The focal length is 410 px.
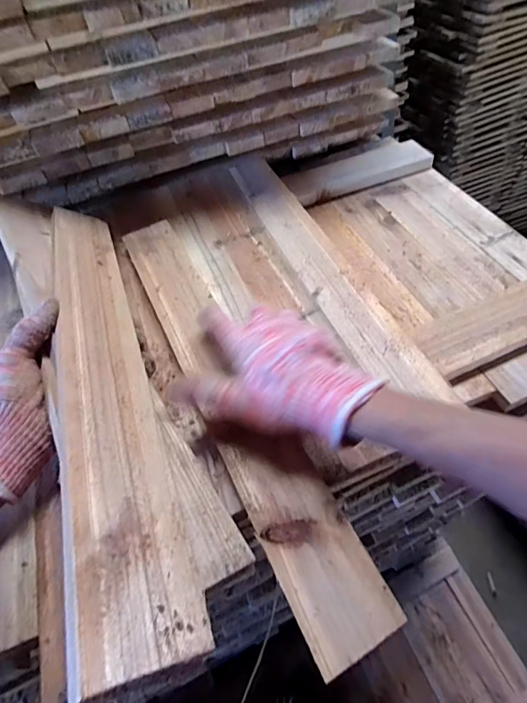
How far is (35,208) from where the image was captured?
0.506 metres

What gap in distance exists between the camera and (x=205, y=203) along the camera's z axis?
57.2cm

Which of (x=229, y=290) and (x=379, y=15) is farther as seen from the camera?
(x=379, y=15)

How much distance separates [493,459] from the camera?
24.8cm

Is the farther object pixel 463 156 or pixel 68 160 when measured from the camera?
pixel 463 156

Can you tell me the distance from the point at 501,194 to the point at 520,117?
459 mm

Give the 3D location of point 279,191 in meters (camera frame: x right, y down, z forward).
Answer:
(0.024, -0.233, 0.568)

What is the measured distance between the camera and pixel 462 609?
47.81 inches

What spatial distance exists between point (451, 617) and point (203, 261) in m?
1.278

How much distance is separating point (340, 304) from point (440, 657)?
1.217m

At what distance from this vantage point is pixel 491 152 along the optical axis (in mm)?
2060

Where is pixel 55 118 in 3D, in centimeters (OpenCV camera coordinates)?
(-26.7, -30.2, 51.3)

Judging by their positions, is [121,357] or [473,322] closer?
[121,357]

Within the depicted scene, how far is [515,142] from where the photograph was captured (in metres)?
2.049

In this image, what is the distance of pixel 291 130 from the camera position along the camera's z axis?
2.065 ft

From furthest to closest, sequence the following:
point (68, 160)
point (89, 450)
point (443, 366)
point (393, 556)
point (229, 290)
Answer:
point (393, 556) → point (68, 160) → point (229, 290) → point (443, 366) → point (89, 450)

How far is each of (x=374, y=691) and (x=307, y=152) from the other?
1.360m

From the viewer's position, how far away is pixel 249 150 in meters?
0.634

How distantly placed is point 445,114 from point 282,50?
1.782 m

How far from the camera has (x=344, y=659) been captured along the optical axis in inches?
10.30

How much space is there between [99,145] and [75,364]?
40.9cm

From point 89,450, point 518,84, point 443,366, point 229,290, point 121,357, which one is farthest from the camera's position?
point 518,84

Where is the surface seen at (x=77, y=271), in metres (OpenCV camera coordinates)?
(-0.183, -0.081, 0.408)
